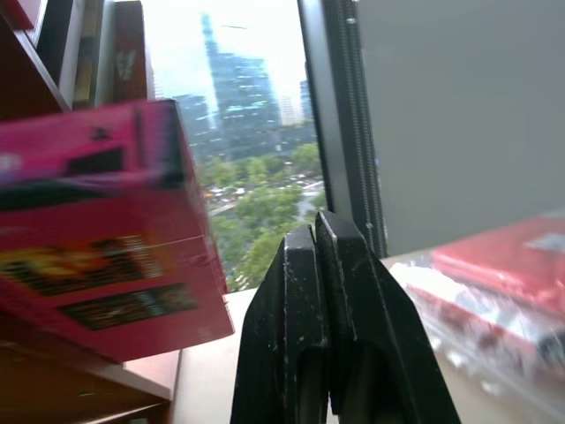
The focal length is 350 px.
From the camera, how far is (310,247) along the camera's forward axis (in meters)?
0.077

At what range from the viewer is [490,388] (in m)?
0.243

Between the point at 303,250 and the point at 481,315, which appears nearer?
the point at 303,250

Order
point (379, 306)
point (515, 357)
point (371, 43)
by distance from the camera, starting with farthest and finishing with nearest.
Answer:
point (371, 43) → point (515, 357) → point (379, 306)

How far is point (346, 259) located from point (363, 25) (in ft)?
2.404

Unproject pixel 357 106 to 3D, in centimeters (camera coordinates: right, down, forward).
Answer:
(16.6, -23.5, 76.9)

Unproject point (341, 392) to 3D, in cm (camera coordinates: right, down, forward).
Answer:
(1.1, 3.2, 6.2)

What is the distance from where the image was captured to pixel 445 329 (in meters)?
0.288

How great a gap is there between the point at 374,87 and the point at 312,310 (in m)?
0.718

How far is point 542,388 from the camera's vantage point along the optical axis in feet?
0.708

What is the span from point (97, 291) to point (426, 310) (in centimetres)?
28.6

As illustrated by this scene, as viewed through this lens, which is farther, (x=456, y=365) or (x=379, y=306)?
(x=456, y=365)

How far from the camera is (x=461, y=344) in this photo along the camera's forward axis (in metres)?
0.268

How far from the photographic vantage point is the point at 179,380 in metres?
0.318

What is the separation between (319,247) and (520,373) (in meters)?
0.228

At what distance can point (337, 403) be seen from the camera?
0.212 ft

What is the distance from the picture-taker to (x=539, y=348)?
22.4 cm

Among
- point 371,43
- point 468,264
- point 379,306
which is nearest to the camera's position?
point 379,306

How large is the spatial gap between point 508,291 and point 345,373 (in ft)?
0.911

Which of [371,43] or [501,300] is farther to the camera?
[371,43]

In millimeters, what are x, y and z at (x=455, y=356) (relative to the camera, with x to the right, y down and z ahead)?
(137, 113, 273)

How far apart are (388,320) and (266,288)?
0.024 meters

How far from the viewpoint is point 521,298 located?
0.861 ft
